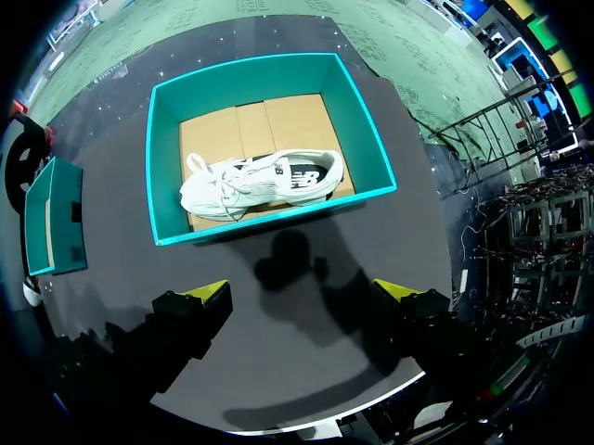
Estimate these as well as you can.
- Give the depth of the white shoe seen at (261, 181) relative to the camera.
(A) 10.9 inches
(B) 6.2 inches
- (A)
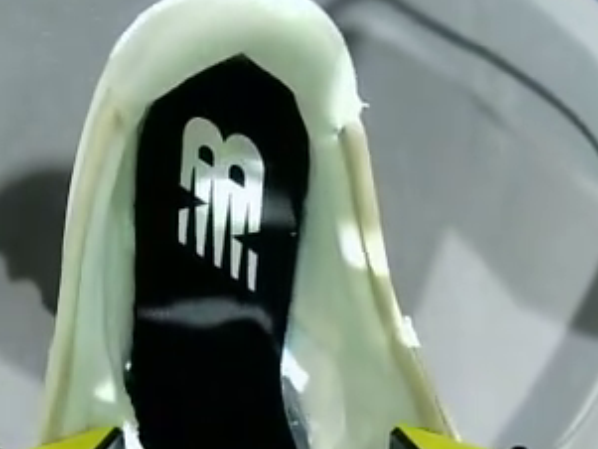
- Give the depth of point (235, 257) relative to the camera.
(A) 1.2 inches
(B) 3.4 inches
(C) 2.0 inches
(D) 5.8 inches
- (D)
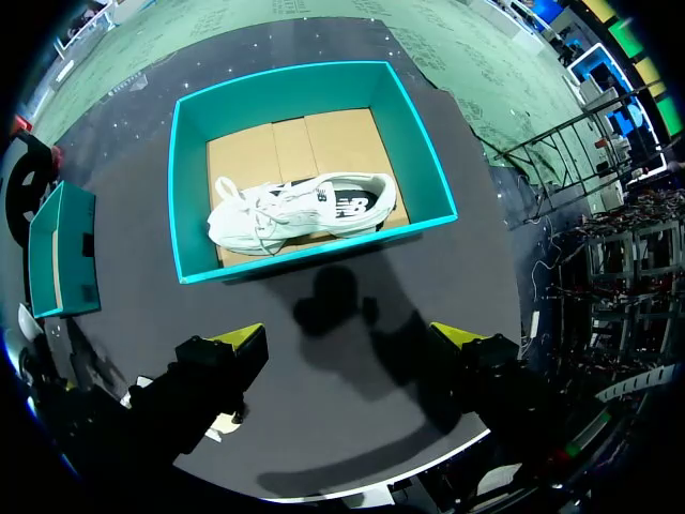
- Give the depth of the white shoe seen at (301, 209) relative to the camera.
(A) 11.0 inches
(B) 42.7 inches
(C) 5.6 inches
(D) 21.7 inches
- (A)
